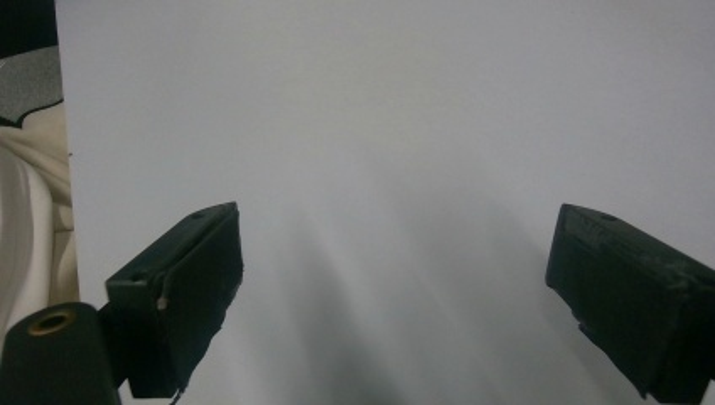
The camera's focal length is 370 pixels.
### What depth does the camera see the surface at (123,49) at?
257 millimetres

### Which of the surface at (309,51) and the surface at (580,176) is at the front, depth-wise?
the surface at (580,176)

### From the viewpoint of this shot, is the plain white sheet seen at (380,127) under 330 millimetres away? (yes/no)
yes

